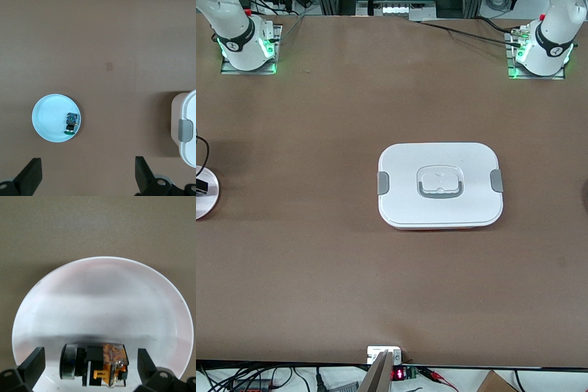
Per the wrist feed, pointing the jaws at the pale pink plate at (102, 297) needs a move up.
The gap between the jaw tips and the orange switch at (102, 363) is about 19 millimetres.
The lateral correction needed for the pale pink plate at (102, 297) is to the right.
The gripper's remaining advance to be level with the pale pink plate at (102, 297) is 8 millimetres.
